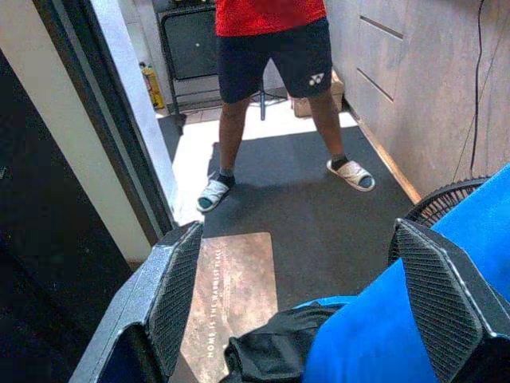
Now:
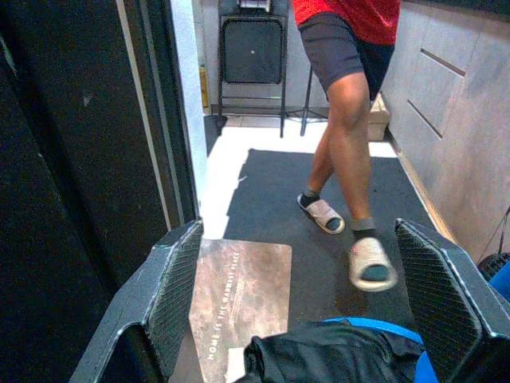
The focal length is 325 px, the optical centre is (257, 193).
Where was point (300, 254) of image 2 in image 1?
[279, 238]
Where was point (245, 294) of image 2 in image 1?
[232, 287]
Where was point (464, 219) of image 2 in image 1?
[424, 175]
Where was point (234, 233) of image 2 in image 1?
[213, 230]
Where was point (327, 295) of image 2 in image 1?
[311, 272]
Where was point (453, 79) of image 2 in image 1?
[394, 42]
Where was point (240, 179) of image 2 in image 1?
[209, 175]
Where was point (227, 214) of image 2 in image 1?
[202, 213]
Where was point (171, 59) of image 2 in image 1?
[111, 72]
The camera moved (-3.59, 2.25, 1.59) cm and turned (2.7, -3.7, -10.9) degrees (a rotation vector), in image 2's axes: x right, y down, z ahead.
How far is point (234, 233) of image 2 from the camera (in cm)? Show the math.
Match in image 1: (213, 230)
Lens distortion: small
Corrected for the turn = (213, 230) rotated by (-2.7, 3.7, 10.9) degrees = (226, 238)
Shift in x = 226 - 234 = -8 px, too small to triangulate
Depth by eye ≈ 121.9 cm
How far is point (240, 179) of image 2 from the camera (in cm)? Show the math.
Match in image 1: (209, 175)
Lens distortion: small
Corrected for the turn = (209, 175) rotated by (-2.7, 3.7, 10.9) degrees = (233, 184)
Shift in x = 233 - 240 = -7 px, too small to triangulate
Depth by eye ≈ 150.7 cm
